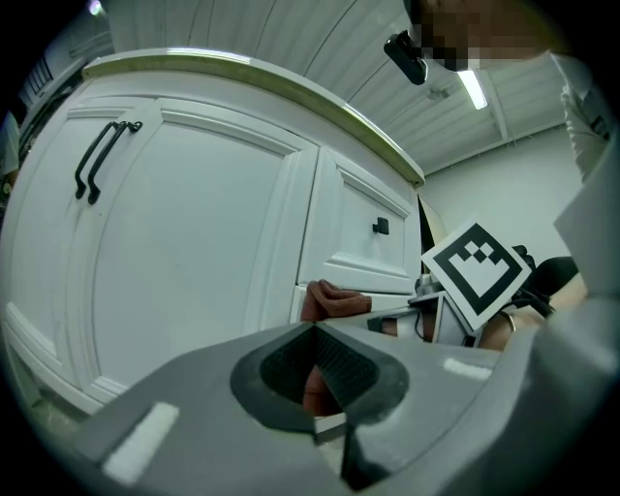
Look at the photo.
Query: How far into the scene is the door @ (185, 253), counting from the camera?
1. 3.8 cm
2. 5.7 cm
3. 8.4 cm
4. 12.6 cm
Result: 4.
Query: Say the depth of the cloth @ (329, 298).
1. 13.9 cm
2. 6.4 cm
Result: 1.
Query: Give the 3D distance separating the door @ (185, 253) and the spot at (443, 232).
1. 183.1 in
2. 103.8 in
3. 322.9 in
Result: 2.
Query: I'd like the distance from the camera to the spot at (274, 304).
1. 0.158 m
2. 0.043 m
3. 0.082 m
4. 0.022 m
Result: 1.
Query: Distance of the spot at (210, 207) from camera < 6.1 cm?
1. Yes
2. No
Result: 2.
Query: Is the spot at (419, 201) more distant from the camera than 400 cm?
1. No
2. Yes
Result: 1.
